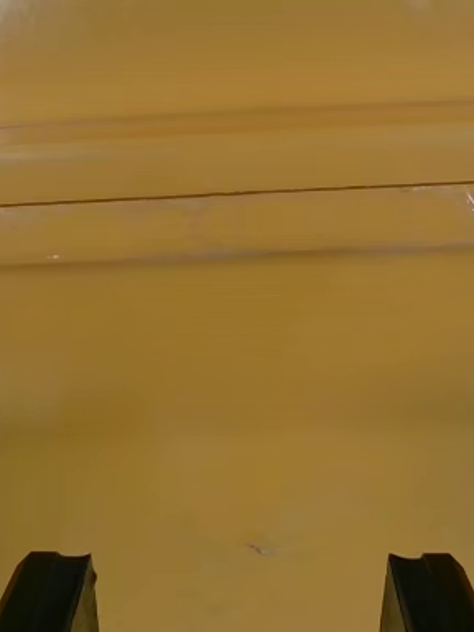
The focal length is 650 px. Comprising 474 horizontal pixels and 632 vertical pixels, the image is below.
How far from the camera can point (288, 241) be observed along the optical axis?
16.2 cm

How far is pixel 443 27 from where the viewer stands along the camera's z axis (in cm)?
20.5

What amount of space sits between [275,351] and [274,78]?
9.7 cm

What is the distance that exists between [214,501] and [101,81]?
0.162 m

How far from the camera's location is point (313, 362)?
241mm

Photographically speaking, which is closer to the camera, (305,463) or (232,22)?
(232,22)

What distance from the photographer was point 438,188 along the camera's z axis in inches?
6.20

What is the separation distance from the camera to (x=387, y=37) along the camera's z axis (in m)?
0.206

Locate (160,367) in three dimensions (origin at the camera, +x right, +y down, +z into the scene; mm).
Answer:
(-28, 19, 243)

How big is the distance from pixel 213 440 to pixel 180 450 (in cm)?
1.3

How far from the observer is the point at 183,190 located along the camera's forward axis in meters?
0.159

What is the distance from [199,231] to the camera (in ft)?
0.533

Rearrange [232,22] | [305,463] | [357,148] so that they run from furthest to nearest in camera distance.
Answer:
[305,463], [232,22], [357,148]

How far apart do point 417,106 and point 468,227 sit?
0.071 metres

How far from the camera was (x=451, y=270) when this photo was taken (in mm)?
229

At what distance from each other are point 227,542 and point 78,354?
9.6 centimetres

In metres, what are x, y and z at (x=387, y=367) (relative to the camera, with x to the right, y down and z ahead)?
(0.055, 0.019, 0.241)

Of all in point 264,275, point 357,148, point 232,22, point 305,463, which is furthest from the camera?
point 305,463

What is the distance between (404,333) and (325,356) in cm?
3.0

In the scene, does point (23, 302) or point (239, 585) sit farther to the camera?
point (239, 585)

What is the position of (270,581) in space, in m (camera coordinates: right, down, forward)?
(0.014, 0.106, 0.270)

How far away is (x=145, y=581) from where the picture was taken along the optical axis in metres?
0.271

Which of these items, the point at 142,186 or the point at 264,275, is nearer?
the point at 142,186
